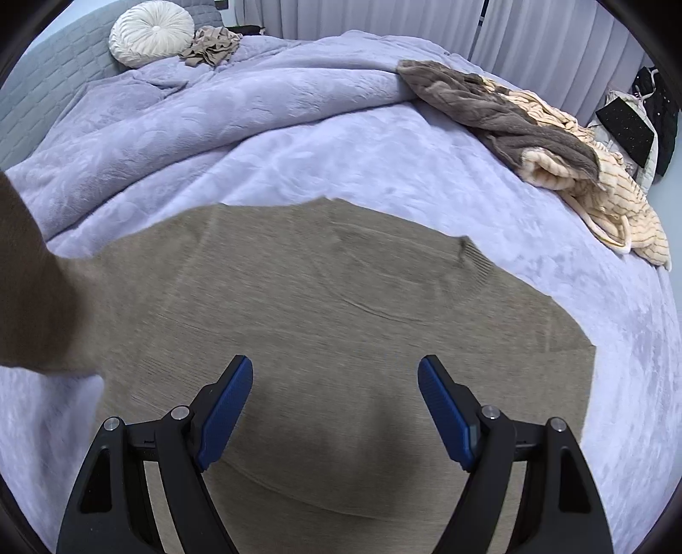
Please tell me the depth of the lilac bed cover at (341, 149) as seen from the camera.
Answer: about 28 cm
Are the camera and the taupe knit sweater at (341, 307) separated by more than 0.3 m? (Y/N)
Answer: N
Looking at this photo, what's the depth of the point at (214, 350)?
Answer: about 17 cm
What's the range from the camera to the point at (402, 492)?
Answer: about 14 cm
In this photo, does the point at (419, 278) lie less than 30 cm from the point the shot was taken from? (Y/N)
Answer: Y
